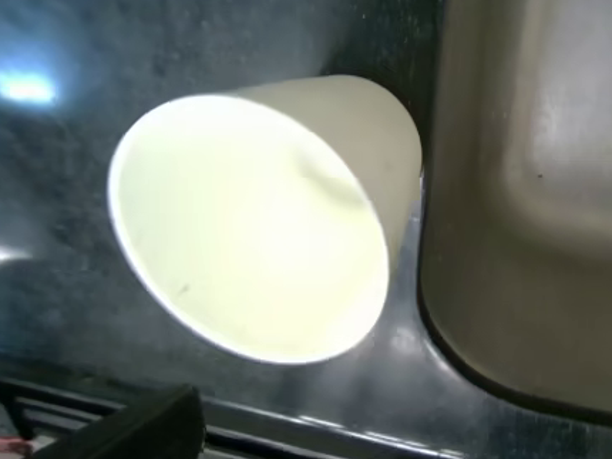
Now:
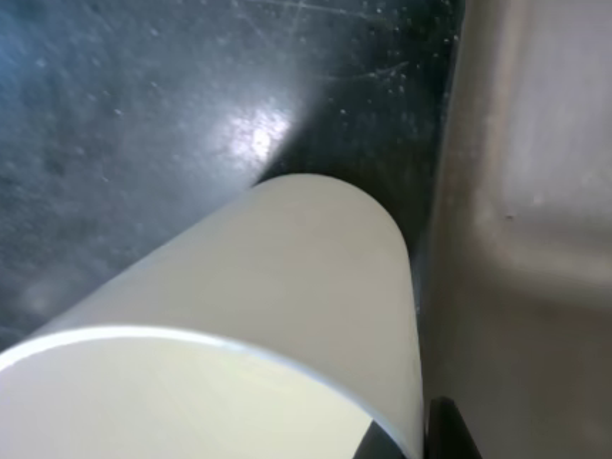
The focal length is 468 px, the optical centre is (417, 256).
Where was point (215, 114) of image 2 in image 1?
[271, 23]
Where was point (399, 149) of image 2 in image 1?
[406, 49]
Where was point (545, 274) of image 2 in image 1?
[573, 232]
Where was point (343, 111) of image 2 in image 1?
[364, 16]
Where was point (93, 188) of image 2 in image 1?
[183, 87]
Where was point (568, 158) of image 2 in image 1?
[595, 118]
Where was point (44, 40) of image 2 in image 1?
out of view
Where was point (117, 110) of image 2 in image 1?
[203, 21]
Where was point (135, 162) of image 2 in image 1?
[214, 64]
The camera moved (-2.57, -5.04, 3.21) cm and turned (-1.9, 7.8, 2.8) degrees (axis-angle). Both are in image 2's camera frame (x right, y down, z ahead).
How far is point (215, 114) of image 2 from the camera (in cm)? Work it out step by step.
Same point in image 1: (271, 23)
Lens distortion: small
Corrected for the turn = (271, 23) rotated by (1.9, -7.8, -2.8) degrees = (181, -1)
Shift in y = -1 - 114 = -115 px
Pixels from centre = -1 - 256 = -257 px
Depth = (focal length * move down - pixels from centre * move ahead) / shift = (468 * (-5.04) - (-257) * 3.21) / (-115) = (-2358.72 - (-824.97)) / (-115) = -1533.75 / (-115) = 13.3 cm
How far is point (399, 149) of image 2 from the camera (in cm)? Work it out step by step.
Same point in image 1: (406, 49)
Lens distortion: small
Corrected for the turn = (406, 49) rotated by (1.9, -7.8, -2.8) degrees = (330, 29)
Shift in y = 29 - 149 = -120 px
Pixels from centre = 29 - 256 = -227 px
Depth = (focal length * move down - pixels from centre * move ahead) / shift = (468 * (-5.04) - (-227) * 3.21) / (-120) = (-2358.72 - (-728.67)) / (-120) = -1630.05 / (-120) = 13.6 cm
